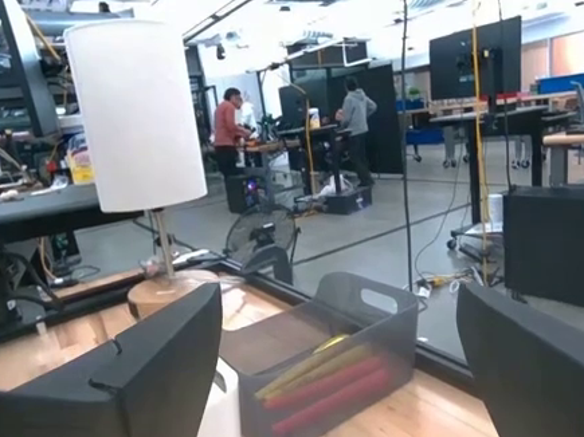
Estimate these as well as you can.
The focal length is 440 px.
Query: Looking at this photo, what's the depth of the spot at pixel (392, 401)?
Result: 40.0 centimetres
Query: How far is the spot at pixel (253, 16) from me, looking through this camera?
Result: 506.8 centimetres
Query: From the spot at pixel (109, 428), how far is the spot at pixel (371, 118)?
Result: 489.4 centimetres
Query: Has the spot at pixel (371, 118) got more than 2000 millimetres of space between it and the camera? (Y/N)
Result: Y
